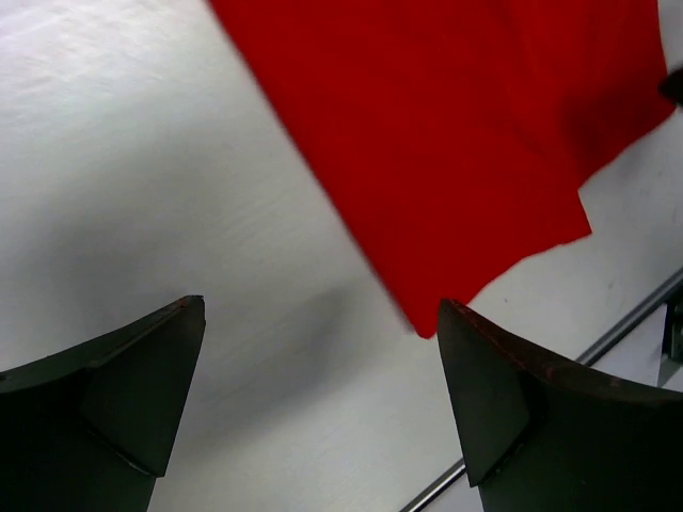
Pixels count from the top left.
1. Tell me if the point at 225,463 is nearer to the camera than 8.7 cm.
No
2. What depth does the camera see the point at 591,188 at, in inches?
Somewhere near 10.7 in.
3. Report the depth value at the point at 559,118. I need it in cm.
Roughly 23.7 cm from the viewpoint.
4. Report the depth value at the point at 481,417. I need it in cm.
The depth is 10.3 cm.
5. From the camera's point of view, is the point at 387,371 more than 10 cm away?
Yes
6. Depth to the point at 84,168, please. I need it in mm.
It's about 146 mm away.
